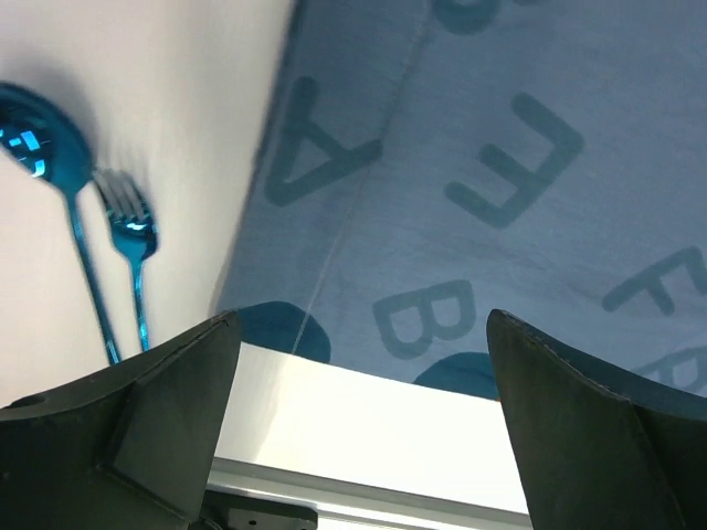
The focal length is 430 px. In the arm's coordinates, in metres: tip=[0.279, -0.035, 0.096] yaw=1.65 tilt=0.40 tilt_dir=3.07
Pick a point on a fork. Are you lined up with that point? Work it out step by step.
Fork: at (128, 212)
Going straight down, the gripper lands at: (353, 232)
Gap right in the picture ≈ -0.110 m
Gap up in the picture ≈ 0.013 m
Picture right, in the arm's axes = (cos(yaw), sin(yaw)) = (cos(1.65), sin(1.65)) = (-0.079, 0.997)
Picture up, in the arm's axes = (-sin(yaw), cos(yaw)) = (-0.997, -0.079)
Move = gap right × picture right + gap up × picture up = -0.110 × (-0.079, 0.997) + 0.013 × (-0.997, -0.079) = (-0.004, -0.111) m
New position = tip + move = (0.279, -0.035) + (-0.004, -0.111) = (0.275, -0.146) m
Distance to move = √((-0.004)² + (-0.111)²) = 0.111 m
Lined up (within 0.02 m)? 0.111 ≥ 0.02, so no
